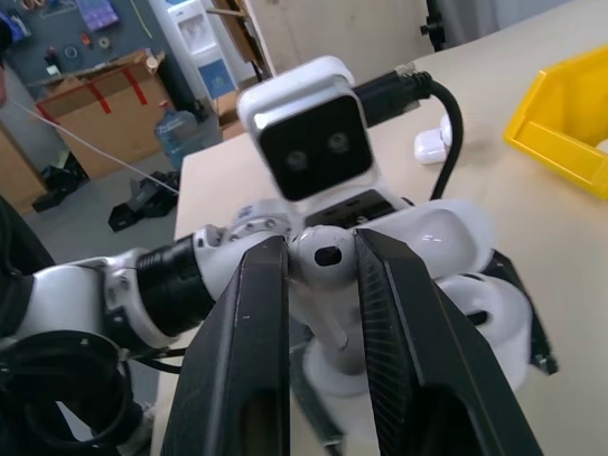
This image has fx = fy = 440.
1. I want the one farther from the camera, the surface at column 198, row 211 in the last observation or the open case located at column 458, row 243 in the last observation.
The surface at column 198, row 211 in the last observation.
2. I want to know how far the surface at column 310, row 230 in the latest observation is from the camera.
102 mm.
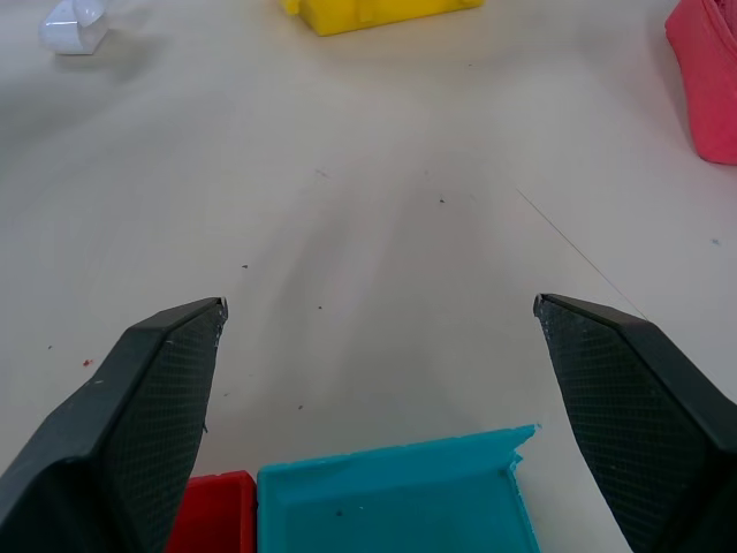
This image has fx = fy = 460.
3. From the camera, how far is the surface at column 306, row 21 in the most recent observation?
325 mm.
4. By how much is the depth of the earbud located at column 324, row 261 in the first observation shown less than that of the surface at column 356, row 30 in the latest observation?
227 mm.
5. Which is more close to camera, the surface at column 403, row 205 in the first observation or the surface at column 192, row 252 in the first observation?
The surface at column 403, row 205 in the first observation.
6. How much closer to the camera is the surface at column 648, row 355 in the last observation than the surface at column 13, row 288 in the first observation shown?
187 mm.
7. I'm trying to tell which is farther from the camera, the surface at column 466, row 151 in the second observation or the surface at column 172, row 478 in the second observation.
The surface at column 466, row 151 in the second observation.
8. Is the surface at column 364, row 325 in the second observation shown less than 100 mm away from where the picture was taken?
No.
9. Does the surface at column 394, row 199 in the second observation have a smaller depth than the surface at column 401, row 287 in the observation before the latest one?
No.
